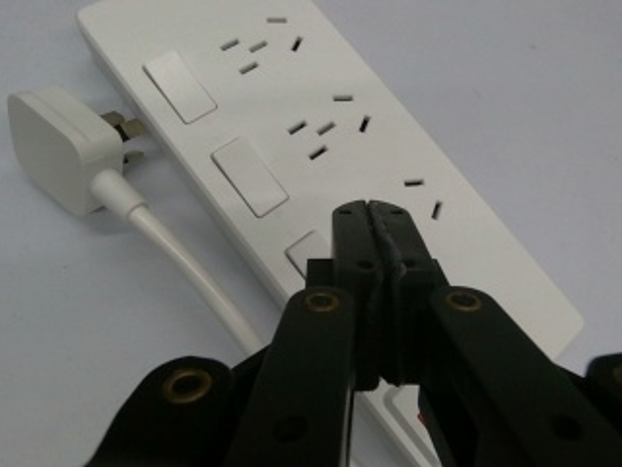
### is the camera less than 0.1 m away from point (162,51)
Yes or no?
no

### What depth does the camera see point (257,179) at? Use m. Tell me briefly.
I'd say 0.155 m.

### What is the depth value of point (86,287)? Use m. Tell me briefly.
It's about 0.161 m away.

### Estimate the distance between the camera and point (432,166). Use m. Tell me briefly.
Roughly 0.166 m.

### Is point (251,263) set back farther from the camera than point (609,222)? Yes or no?
no

### Range to point (183,230)? Use m. Tell me briefly.
Somewhere near 0.172 m.

### Give the 3D distance separating point (183,230) and point (251,263). Use m. Tell me briefly.
They're about 0.034 m apart.

### How far is point (86,287) located from point (432,166)? Use m. Tell me briefly.
Looks like 0.140 m.

